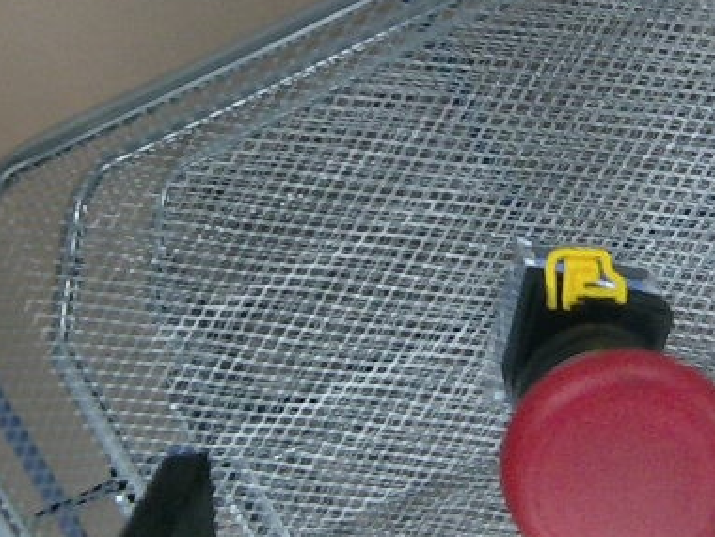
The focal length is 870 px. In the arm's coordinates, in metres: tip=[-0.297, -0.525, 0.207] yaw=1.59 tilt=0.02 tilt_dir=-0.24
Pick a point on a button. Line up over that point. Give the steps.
Button: pixel (621, 464)
Spot straight below the gripper: (440, 240)
Error right in the image ≈ 0.023 m
Error up in the image ≈ 0.011 m, ignoring height (the point only appears below the landing spot because of the viewpoint)
Image right, in the arm's axes = (cos(yaw), sin(yaw)) = (cos(1.59), sin(1.59)) = (-0.019, 1.000)
Image up, in the arm's axes = (-sin(yaw), cos(yaw)) = (-1.000, -0.019)
Move = error right · image right + error up · image up = 0.023 · (-0.019, 1.000) + 0.011 · (-1.000, -0.019) = (-0.011, 0.023) m
New position = tip + move = (-0.297, -0.525) + (-0.011, 0.023) = (-0.308, -0.502) m
Distance to move = √((-0.011)² + 0.023²) = 0.025 m
Lined up before moving (within 0.02 m)? 0.025 ≥ 0.02, so no
